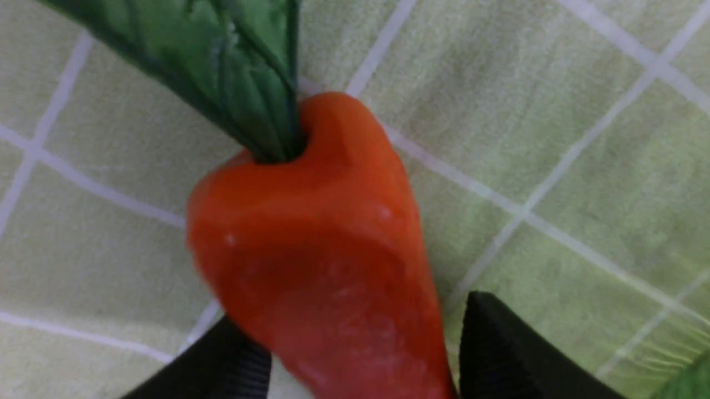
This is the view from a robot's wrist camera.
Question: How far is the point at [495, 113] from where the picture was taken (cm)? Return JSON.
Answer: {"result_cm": 10.6}

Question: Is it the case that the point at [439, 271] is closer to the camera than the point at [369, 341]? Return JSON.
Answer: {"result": false}

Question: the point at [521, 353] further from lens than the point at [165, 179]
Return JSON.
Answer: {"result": false}

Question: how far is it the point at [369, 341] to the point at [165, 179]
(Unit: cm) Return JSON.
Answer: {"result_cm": 5.7}

